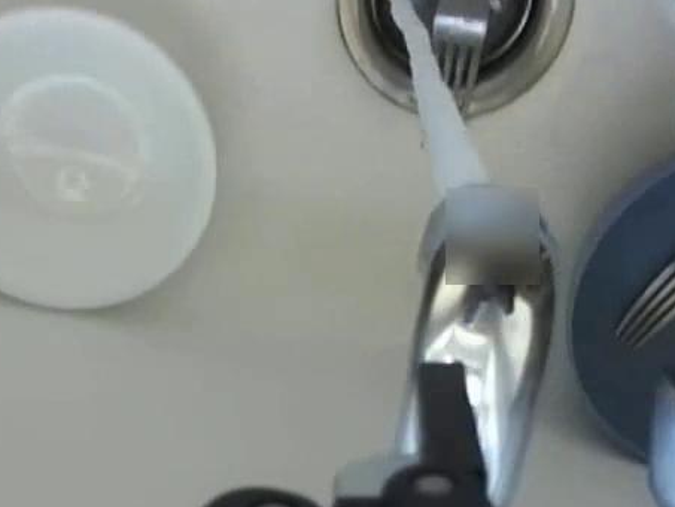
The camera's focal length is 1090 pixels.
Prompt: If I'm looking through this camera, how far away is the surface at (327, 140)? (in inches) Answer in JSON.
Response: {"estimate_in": 21.5}

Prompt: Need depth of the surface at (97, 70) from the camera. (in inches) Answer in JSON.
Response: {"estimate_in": 19.6}

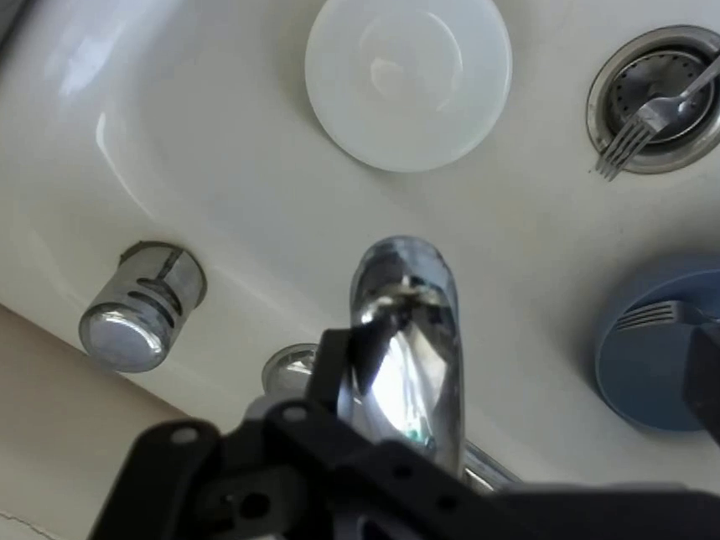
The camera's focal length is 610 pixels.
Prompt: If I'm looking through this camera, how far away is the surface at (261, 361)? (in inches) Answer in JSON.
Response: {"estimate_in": 14.1}

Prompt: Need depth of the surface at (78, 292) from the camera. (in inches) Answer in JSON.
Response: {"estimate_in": 13.3}

